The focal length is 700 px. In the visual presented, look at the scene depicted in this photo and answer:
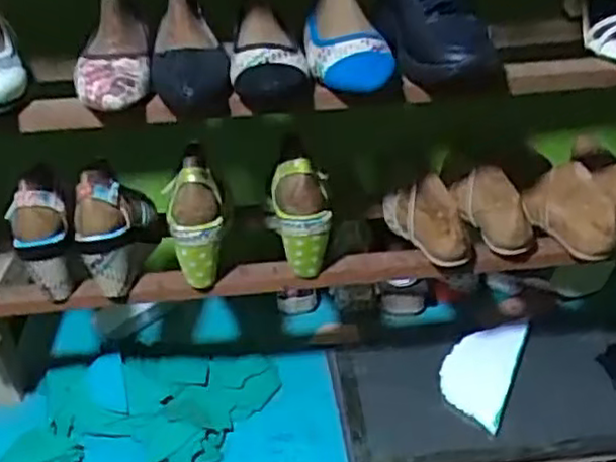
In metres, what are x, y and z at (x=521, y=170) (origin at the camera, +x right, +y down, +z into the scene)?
(0.353, -0.100, 1.170)

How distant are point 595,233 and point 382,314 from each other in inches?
17.39

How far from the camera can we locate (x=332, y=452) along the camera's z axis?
0.951 meters

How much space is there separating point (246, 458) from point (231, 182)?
15.78 inches

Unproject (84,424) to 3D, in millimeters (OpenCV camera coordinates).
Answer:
(-323, 279, 984)

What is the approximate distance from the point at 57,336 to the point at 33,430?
19.4cm

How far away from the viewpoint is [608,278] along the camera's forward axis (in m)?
1.229

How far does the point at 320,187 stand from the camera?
832 mm

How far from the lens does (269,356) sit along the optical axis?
1122mm

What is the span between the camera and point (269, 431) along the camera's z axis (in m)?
0.998

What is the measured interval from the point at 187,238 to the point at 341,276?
0.203 m

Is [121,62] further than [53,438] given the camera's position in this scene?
No

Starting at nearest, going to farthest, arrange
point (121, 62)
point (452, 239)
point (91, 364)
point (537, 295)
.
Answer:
point (121, 62)
point (452, 239)
point (91, 364)
point (537, 295)

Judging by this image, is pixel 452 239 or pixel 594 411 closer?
pixel 452 239

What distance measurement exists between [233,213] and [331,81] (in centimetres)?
33.1

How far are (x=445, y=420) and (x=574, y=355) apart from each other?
9.15 inches

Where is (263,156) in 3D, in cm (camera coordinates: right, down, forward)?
(-6.2, -10.4, 97.0)

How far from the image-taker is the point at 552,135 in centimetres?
111.8

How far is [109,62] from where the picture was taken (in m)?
0.706

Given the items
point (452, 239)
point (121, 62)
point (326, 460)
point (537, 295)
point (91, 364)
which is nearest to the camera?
point (121, 62)

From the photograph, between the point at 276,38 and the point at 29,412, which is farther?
the point at 29,412

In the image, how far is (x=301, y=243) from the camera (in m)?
0.824

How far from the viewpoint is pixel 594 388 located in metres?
1.046
